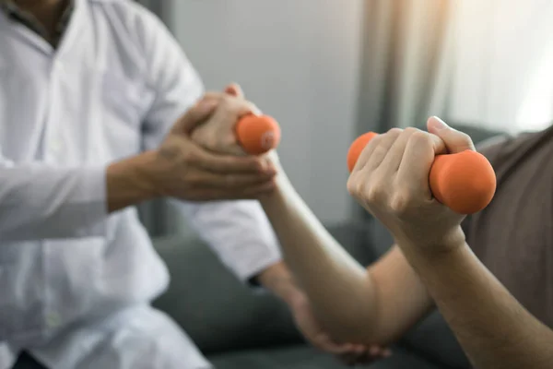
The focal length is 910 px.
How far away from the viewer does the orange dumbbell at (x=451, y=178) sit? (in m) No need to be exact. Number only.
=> 0.98
